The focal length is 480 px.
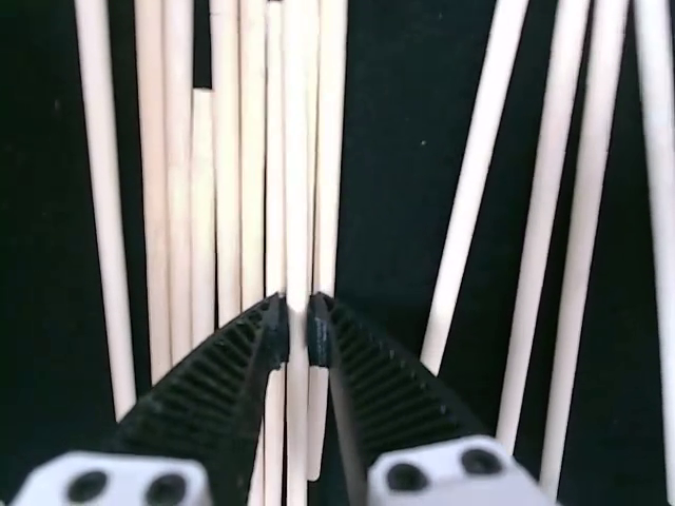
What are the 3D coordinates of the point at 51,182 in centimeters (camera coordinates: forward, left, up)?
(11.7, 6.8, 1.5)

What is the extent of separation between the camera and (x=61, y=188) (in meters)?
0.12

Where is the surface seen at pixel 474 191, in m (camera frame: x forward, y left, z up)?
(0.116, -0.034, 0.013)

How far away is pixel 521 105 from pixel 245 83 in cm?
6.3

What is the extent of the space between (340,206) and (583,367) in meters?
0.08

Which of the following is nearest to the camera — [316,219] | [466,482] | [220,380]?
[466,482]

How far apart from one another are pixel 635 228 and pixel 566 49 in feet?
0.16

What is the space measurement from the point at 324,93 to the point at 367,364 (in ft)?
0.20

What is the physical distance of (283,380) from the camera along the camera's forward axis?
0.457ft

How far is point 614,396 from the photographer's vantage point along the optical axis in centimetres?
14.1

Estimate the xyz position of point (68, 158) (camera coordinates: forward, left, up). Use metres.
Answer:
(0.115, 0.063, 0.021)

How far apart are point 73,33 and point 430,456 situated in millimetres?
112

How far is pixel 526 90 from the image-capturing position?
0.356ft

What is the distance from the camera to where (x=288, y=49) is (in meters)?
0.10

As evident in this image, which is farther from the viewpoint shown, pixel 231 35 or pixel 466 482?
pixel 231 35

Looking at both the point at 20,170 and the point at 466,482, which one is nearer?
the point at 466,482

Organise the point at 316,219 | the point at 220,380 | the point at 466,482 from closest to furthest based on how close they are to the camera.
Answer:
1. the point at 466,482
2. the point at 220,380
3. the point at 316,219

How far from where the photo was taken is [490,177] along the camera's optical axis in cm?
11.6

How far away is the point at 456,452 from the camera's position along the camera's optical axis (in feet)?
0.25

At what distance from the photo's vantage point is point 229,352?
0.10 m

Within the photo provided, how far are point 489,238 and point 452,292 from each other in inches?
0.66

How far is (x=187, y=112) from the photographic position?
11.1 centimetres

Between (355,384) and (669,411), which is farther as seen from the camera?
(669,411)
